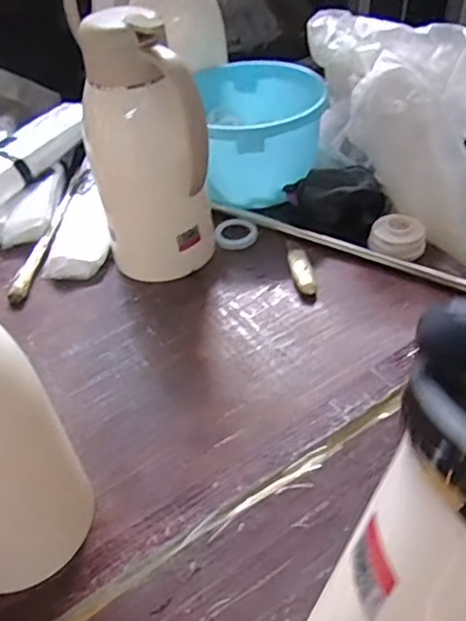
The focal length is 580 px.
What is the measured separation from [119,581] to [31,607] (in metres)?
0.071

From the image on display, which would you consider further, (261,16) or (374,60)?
(261,16)

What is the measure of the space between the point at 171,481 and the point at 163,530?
0.046 meters

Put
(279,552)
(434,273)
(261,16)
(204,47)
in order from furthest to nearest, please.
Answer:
(261,16) > (204,47) > (434,273) > (279,552)

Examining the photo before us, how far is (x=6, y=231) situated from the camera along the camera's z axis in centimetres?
80.1

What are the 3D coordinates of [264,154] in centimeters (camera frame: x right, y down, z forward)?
(4.1, -19.8, 75.4)

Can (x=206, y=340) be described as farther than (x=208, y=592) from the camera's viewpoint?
Yes

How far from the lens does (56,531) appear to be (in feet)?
1.498

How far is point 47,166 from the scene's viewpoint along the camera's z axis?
2.831 ft

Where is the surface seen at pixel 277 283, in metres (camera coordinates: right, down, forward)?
(0.054, -0.032, 0.705)

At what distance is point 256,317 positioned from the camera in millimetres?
658

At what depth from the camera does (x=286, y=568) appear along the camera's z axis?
452 mm

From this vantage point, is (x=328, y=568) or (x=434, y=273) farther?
(x=434, y=273)

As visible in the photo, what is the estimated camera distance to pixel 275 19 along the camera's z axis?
2.560m

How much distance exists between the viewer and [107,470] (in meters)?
0.528

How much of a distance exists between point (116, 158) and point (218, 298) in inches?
7.69

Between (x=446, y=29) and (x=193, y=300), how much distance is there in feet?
1.660

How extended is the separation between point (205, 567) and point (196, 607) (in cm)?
3.1

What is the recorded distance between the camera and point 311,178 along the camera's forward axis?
77.3cm

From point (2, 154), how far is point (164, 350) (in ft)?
1.374

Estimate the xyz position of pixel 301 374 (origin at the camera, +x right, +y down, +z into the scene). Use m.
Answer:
(0.070, 0.066, 0.594)

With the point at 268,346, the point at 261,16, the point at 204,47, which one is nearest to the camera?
the point at 268,346

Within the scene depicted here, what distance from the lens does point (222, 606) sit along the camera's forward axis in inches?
17.12
